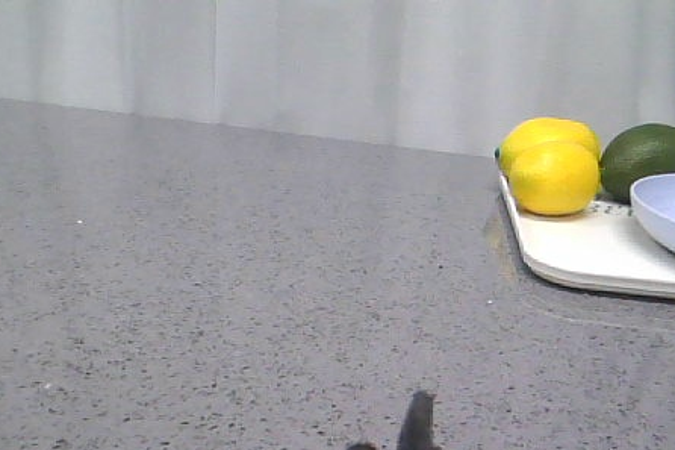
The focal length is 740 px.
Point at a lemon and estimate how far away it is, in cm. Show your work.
Location: (554, 178)
Edges: (509, 178), (598, 178)
Apparent size = 598 - 509 = 89 px
Actual size ≈ 6.7 cm
Distance = focal length × actual size / apparent size = 740 × 6.7 / 89 = 55.7 cm
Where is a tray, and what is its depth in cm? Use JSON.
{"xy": [598, 249], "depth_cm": 50.9}
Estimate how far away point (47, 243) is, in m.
0.422
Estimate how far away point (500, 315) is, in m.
0.392
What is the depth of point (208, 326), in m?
0.347
